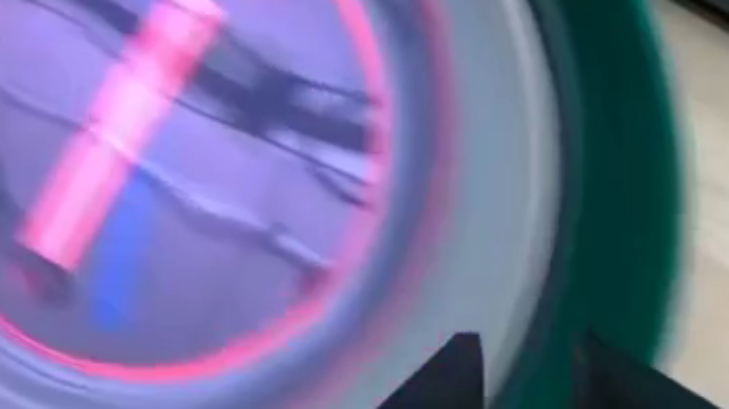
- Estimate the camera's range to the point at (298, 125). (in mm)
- approx. 166 mm
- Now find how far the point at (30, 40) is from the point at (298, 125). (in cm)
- approx. 6.7 cm
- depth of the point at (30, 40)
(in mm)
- approx. 175 mm
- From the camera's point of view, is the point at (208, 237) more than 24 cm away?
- no
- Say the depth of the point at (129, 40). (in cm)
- approx. 17.1 cm
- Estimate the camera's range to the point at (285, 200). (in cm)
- approx. 16.7 cm
